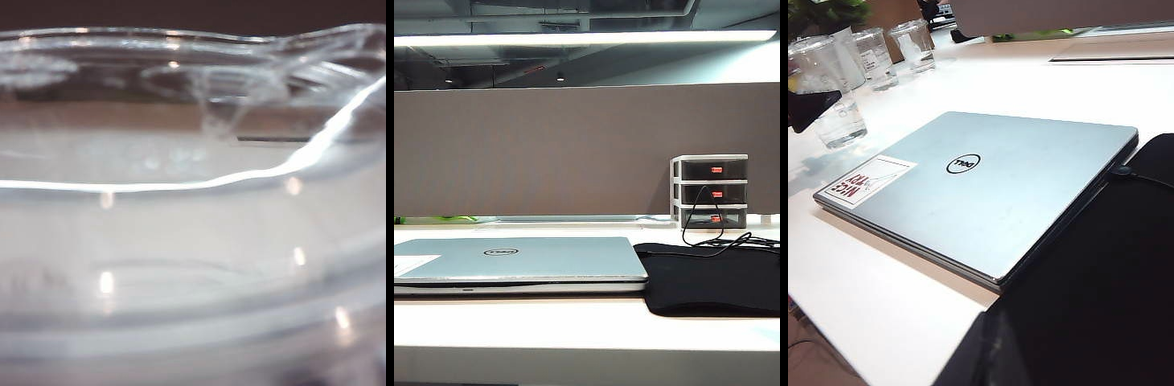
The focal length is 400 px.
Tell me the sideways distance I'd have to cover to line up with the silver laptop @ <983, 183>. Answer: 46 millimeters left
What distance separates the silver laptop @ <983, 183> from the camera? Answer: 402 millimeters
